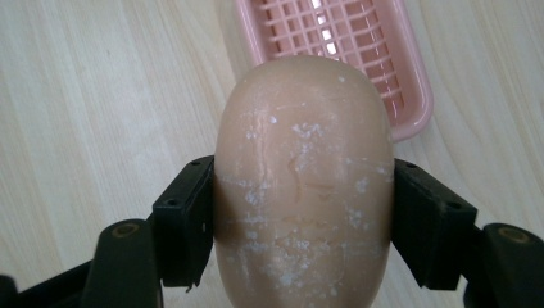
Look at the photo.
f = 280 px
camera range to the spot at pixel x=234, y=261 (centimeters): 7.8
the spot at pixel x=493, y=154 depth (centimeters): 17.4
estimated depth of the pink slotted soap dish @ x=334, y=32 (centimeters): 15.3
measured distance the pink slotted soap dish @ x=334, y=32 to the spot at pixel x=493, y=154 (centimeters): 12.7
the spot at pixel x=300, y=267 ↔ the spot at pixel x=375, y=55 distance (centimeters): 12.6
the spot at pixel x=48, y=51 farther than the spot at pixel x=172, y=279 by (centimeters): 9.9
sensor-to-spot at pixel x=276, y=241 distance (centimeters): 7.2
sensor-to-spot at pixel x=300, y=267 distance (centimeters): 7.1
